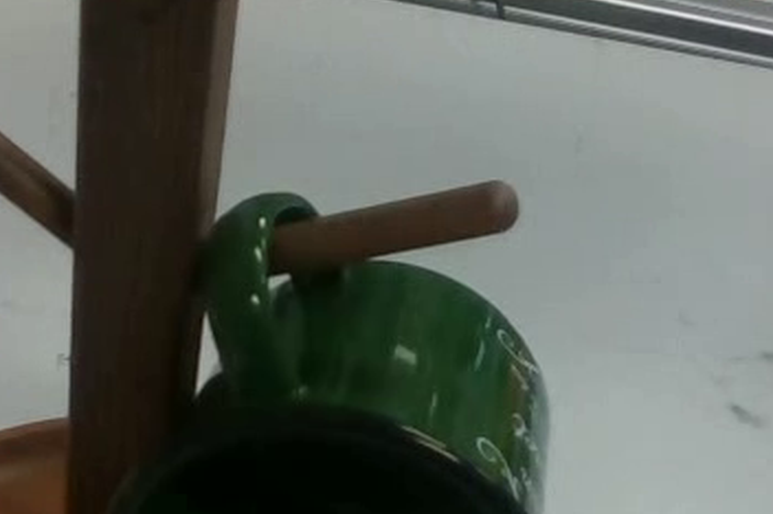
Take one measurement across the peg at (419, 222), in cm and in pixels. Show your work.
True span ≈ 4.8 cm
Endpoints: (273, 253), (518, 202)
Apparent span = √((518 − 273)² + (253 − 202)²) = 250 px
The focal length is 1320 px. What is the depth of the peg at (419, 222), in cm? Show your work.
Distance = focal length × true span ÷ apparent span = 1320 × 4.8 ÷ 250 = 25.3 cm
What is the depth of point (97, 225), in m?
0.249
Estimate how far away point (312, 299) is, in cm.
27.3
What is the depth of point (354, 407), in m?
0.245
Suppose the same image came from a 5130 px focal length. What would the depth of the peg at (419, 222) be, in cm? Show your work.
Distance = focal length × true span ÷ apparent span = 5130 × 4.8 ÷ 250 = 98.5 cm
